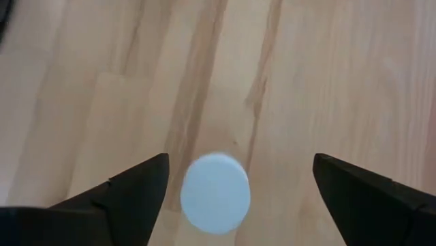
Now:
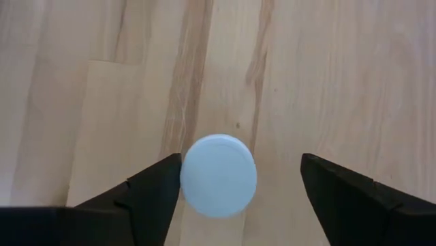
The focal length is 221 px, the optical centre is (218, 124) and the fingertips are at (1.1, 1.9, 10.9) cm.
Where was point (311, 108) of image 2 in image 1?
[305, 130]
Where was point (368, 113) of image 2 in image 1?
[357, 137]
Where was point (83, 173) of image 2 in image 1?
[83, 178]
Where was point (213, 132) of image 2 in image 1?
[213, 147]
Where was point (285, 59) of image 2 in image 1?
[284, 86]
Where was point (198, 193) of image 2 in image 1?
[195, 208]
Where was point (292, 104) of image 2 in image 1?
[288, 126]
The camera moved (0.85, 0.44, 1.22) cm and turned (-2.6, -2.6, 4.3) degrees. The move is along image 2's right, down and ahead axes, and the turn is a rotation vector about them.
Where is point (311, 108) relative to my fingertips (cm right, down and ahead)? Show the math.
Same point in image 1: (305, 130)
Lens distortion: small
With the camera's turn undone = (305, 130) rotated by (2.6, 2.6, -4.3) degrees = (317, 113)
Disparity in x = 317 - 311 = 6 px, too small to triangulate
Depth ~ 16.9 cm
Right of the camera = (x - centre x) * depth / focal length = (311 - 218) * 16.9 / 221 = 7.1 cm
Down from the camera = (y - centre y) * depth / focal length = (108 - 124) * 16.9 / 221 = -1.2 cm
From the fingertips = (right, down, depth) - fingertips = (7.1, -1.2, 16.9) - (1.1, 1.9, 10.9) = (6.0, -3.1, 6.0) cm
Between the fingers? no
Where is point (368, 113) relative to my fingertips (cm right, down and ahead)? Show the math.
Same point in image 1: (357, 137)
Lens distortion: small
With the camera's turn undone = (357, 137) rotated by (2.6, 2.6, -4.3) degrees = (372, 116)
Disparity in x = 372 - 368 = 4 px, too small to triangulate
Depth ~ 16.7 cm
Right of the camera ~ 11.5 cm
Down from the camera ~ -0.9 cm
From the fingertips = (right, down, depth) - fingertips = (11.5, -0.9, 16.7) - (1.1, 1.9, 10.9) = (10.4, -2.8, 5.8) cm
Between the fingers? no
